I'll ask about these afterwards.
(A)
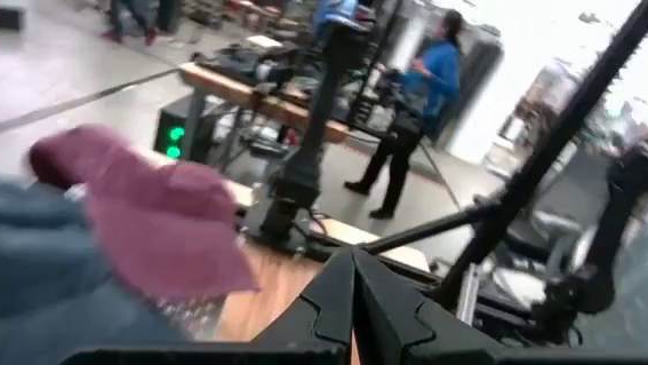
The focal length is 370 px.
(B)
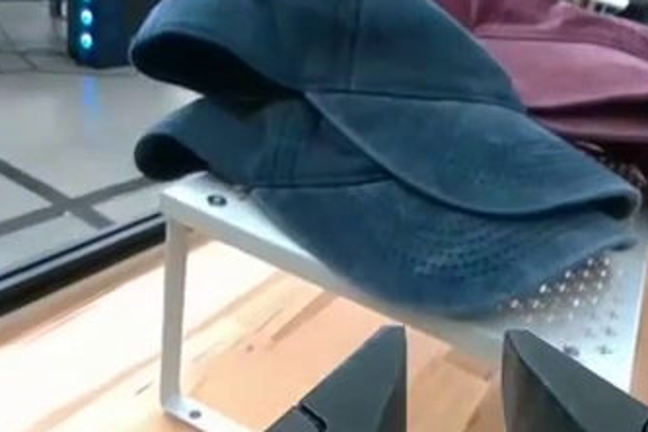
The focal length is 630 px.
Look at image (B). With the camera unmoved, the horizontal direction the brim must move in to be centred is left.
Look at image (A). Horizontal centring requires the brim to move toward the right.
